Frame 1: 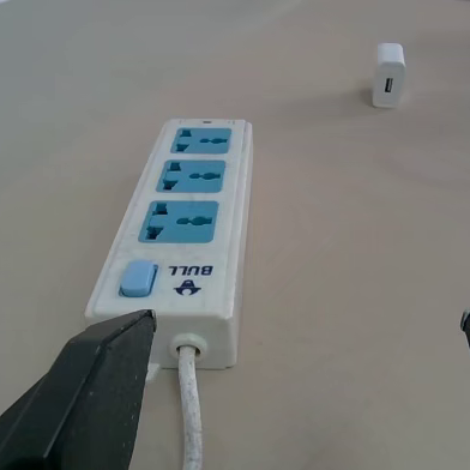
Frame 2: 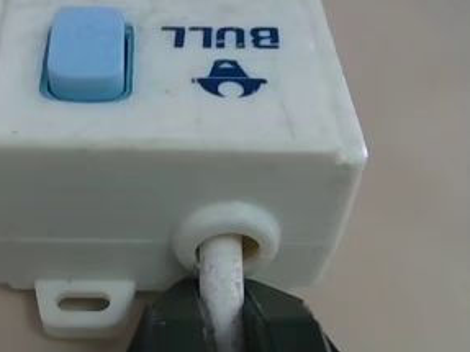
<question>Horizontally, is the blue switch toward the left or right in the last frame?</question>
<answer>Left</answer>
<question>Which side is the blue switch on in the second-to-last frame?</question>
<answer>Left</answer>
